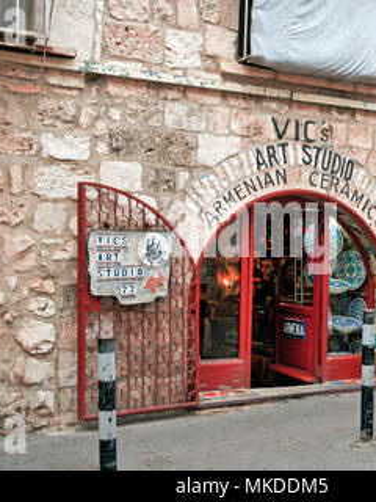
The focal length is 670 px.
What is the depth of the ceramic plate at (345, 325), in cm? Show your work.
Edges: (328, 321), (361, 325)
Real size: about 36.7 cm
Size in pixels = sqrt((361 - 328)^2 + (325 - 321)^2) = 33 px
Distance from the camera = focal length * real size / size in pixels = 670 * 36.7 / 33 = 745.1 cm
